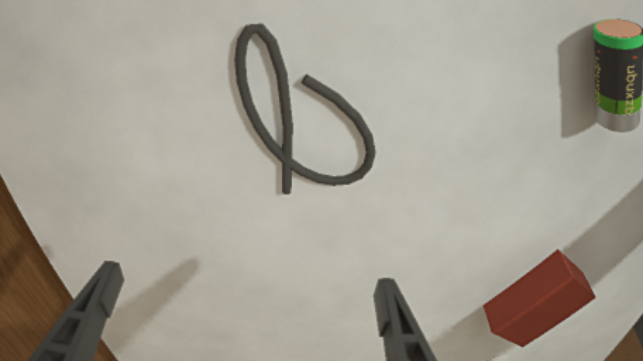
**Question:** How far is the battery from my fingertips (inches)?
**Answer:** About 7.2 inches from the battery.

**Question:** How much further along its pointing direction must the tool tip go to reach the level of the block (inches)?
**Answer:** It's 2.4 inches.

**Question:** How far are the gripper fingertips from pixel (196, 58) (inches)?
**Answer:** That's about 4.0 inches.

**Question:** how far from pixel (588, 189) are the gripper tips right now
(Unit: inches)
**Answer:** I'd put it at 8.5 inches.

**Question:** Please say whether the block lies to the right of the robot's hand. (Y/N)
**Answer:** Y

